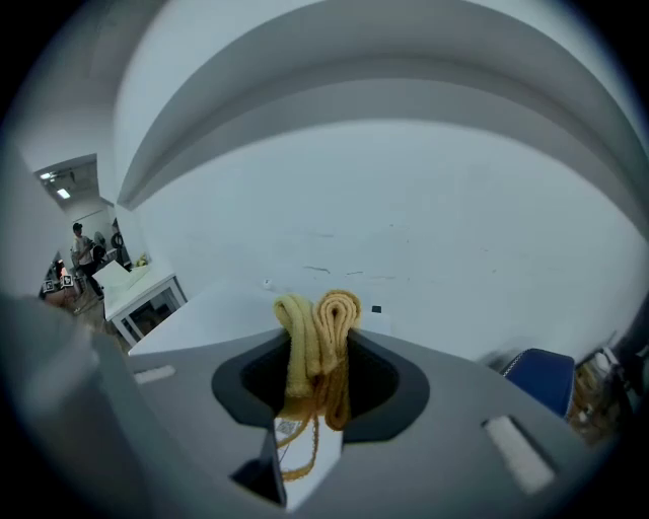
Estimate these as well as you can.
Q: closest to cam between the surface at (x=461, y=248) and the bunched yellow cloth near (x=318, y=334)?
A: bunched yellow cloth near (x=318, y=334)
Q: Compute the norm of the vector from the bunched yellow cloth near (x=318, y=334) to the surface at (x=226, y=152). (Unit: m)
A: 0.531
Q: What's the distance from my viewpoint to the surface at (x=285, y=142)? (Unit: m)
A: 0.301
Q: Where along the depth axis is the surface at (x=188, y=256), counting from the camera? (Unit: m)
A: 0.675
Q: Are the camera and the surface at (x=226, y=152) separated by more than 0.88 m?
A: No
